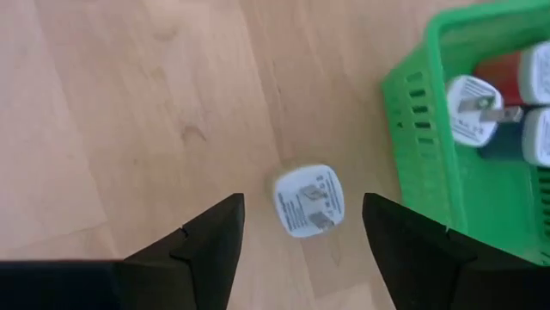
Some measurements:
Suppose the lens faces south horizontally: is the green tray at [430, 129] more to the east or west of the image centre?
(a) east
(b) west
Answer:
b
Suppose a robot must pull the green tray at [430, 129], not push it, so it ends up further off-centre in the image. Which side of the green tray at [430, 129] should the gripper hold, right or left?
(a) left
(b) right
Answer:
b
